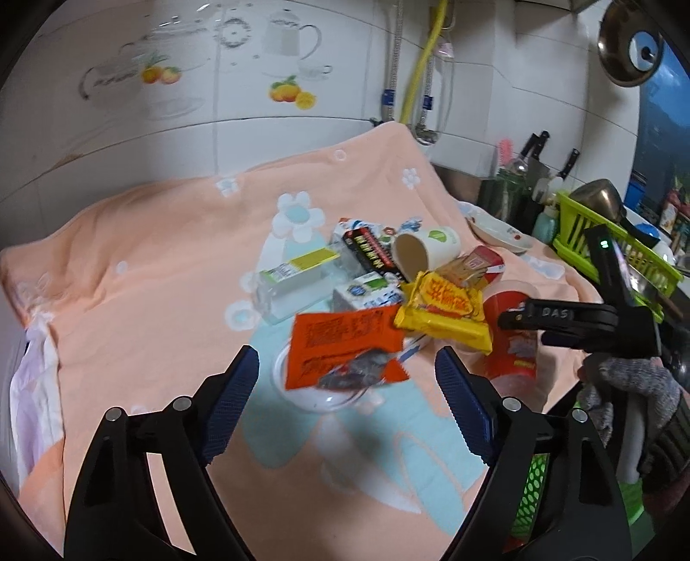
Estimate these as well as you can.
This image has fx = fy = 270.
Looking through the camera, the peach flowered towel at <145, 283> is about thirteen inches away.
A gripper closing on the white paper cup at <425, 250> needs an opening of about two inches.
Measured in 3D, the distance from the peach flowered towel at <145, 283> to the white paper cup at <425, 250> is sixteen inches.
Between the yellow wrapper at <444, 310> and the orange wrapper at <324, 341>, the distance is four inches.
